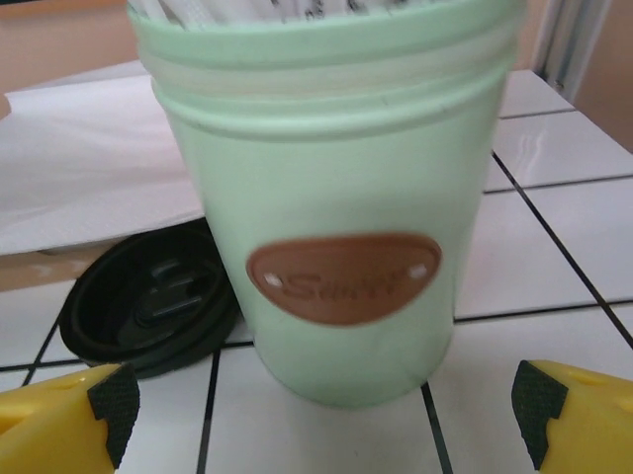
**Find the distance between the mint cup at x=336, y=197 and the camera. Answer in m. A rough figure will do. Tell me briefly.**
0.09 m, roughly.

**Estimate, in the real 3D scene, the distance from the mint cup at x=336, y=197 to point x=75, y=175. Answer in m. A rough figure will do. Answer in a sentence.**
They're about 0.26 m apart.

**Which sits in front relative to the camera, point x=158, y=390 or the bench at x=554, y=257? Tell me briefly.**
Point x=158, y=390.

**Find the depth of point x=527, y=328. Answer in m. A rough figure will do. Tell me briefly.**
Estimated at 0.19 m.

